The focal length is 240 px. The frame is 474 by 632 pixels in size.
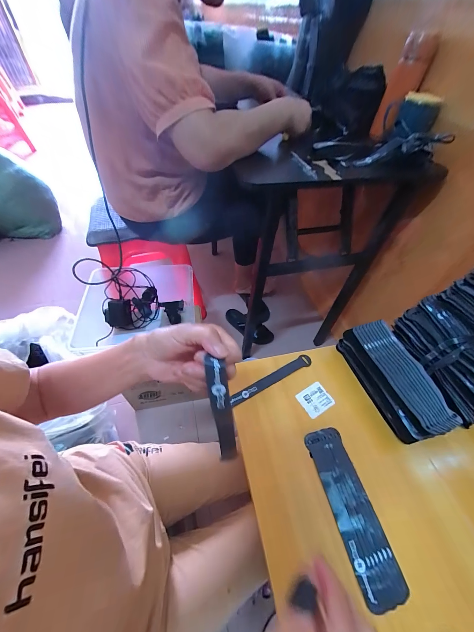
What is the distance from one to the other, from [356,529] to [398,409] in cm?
18.5

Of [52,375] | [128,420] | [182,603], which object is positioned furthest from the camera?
[128,420]

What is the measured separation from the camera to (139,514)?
320mm

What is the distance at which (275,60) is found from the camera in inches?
46.00

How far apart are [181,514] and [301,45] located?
1.510 meters

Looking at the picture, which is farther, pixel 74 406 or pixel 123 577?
pixel 74 406

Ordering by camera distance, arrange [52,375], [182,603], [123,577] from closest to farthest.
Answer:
[123,577] < [52,375] < [182,603]

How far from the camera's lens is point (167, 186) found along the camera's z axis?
66.3cm

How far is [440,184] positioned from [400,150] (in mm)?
134

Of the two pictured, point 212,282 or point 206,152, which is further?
point 212,282

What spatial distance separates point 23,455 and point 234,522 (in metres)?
0.364

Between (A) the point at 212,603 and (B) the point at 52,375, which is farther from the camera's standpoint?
(A) the point at 212,603

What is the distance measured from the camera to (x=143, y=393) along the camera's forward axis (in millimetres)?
814

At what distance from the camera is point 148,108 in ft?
1.466

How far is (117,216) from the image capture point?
2.475ft

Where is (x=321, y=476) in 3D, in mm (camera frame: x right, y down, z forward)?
(131, 248, 375)

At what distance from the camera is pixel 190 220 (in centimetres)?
75.6

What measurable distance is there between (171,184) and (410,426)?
74.9 centimetres

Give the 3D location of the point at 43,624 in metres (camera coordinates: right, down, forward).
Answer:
(-0.131, 0.209, 0.164)

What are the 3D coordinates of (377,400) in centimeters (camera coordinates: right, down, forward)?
(25.7, 15.4, 44.2)

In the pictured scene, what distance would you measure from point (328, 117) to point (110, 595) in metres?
1.118

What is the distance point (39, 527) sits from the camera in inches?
7.26

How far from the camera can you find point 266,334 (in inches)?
43.85
